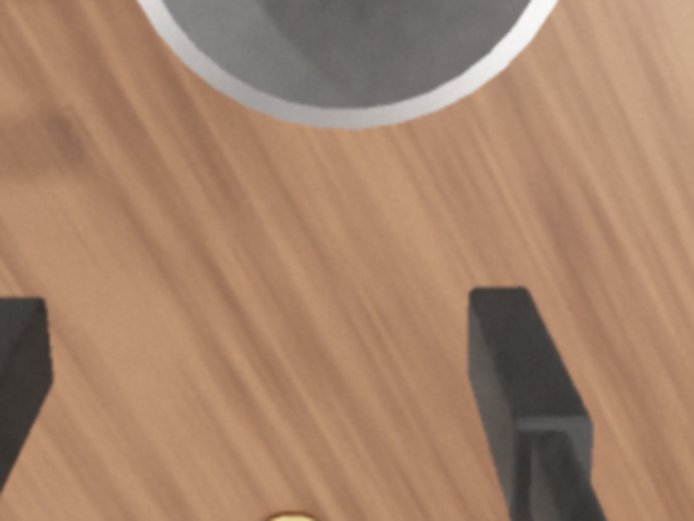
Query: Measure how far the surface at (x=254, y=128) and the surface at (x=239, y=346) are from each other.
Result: About 6.5 cm
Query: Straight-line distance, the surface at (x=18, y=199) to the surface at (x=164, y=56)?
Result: About 5.8 cm
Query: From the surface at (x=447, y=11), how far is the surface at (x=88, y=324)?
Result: About 16.1 cm
